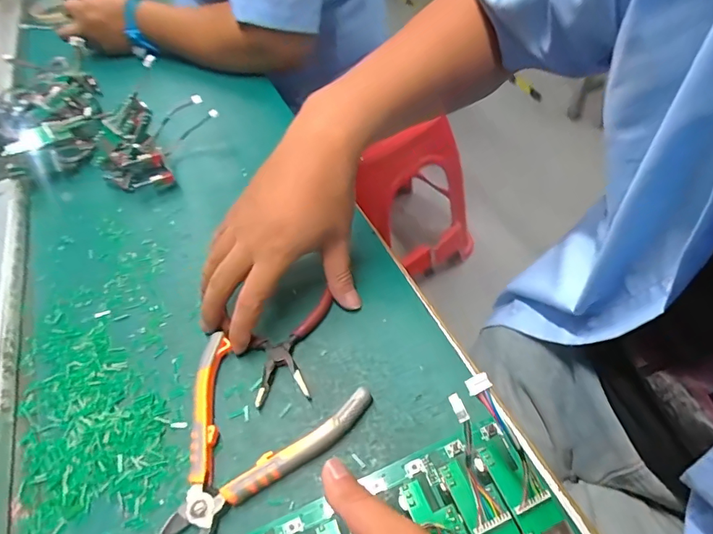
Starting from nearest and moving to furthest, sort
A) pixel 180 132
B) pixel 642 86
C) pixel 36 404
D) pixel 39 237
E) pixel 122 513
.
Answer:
pixel 642 86 < pixel 122 513 < pixel 36 404 < pixel 39 237 < pixel 180 132

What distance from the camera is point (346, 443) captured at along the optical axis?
0.32 meters

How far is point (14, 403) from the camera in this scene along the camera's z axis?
0.36 metres

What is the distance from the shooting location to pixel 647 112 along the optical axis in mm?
257

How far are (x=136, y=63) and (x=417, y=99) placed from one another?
546 mm

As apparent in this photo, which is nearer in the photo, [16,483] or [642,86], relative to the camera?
[642,86]

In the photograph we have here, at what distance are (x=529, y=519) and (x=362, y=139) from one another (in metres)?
0.27

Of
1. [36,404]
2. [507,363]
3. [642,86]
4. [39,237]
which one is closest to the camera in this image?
[642,86]

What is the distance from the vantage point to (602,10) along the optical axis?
264mm

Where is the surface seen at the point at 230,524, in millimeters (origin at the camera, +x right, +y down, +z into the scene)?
(-81, 167, 291)

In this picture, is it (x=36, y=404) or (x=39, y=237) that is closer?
(x=36, y=404)

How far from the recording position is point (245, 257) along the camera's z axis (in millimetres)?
351

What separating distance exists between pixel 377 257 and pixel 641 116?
0.768 ft

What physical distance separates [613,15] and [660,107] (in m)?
0.06

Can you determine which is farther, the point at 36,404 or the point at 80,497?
the point at 36,404

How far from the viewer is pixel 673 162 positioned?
22.9 cm

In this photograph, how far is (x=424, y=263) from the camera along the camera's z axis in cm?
114.5

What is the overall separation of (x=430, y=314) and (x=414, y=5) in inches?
94.97

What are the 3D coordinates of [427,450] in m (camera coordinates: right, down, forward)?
(0.043, 0.111, 0.266)

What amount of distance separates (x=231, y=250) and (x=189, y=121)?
0.25 m

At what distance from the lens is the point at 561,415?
401 mm

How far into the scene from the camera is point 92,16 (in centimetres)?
68.9

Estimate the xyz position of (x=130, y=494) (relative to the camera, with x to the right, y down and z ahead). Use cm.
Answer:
(-15.3, 15.5, 31.2)
